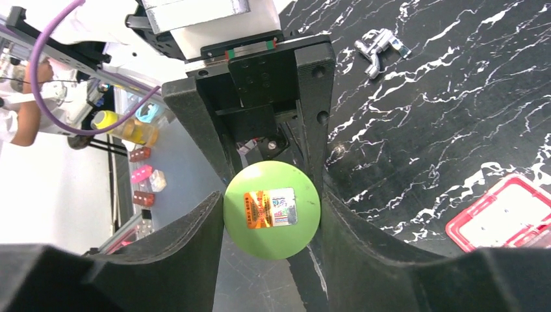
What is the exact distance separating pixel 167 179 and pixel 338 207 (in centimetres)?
79.5

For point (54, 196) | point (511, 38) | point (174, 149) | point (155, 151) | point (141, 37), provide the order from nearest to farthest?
point (141, 37) < point (511, 38) < point (174, 149) < point (155, 151) < point (54, 196)

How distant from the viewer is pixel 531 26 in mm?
393

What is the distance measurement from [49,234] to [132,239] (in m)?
1.695

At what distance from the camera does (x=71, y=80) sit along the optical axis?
1263 millimetres

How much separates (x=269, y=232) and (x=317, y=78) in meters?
0.090

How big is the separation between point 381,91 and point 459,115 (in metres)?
0.131

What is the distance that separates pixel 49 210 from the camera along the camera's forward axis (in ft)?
6.843

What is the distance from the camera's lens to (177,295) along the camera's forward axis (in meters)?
0.063

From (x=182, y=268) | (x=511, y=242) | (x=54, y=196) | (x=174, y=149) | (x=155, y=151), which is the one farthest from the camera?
(x=54, y=196)

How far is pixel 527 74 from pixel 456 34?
120 mm

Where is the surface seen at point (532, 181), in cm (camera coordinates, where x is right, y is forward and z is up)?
(32.3, 35.1, -2.9)

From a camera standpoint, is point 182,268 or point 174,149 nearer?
point 182,268

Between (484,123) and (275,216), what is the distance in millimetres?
402

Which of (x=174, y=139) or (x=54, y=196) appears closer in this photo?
(x=174, y=139)

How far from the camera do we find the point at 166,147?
2.874ft

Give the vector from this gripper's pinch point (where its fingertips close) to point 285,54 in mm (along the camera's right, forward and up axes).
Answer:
(7, 13, 79)

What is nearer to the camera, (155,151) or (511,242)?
(511,242)

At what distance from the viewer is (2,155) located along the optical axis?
79.73 inches

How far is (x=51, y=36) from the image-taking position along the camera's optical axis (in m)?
0.372

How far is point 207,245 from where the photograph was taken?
90 millimetres

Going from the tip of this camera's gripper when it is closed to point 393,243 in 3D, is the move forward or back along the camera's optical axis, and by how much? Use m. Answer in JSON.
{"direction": "back", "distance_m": 0.069}

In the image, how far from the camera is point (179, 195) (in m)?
0.776

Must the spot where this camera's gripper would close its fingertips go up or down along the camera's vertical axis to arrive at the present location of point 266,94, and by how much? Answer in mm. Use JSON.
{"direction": "up", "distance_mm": 63}

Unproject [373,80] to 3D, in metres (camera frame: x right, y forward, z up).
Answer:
(0.180, 0.516, 0.143)

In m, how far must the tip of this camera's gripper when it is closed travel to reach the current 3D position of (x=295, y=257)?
0.404

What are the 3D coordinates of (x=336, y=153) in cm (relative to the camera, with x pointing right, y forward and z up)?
(11.2, 52.4, 1.0)
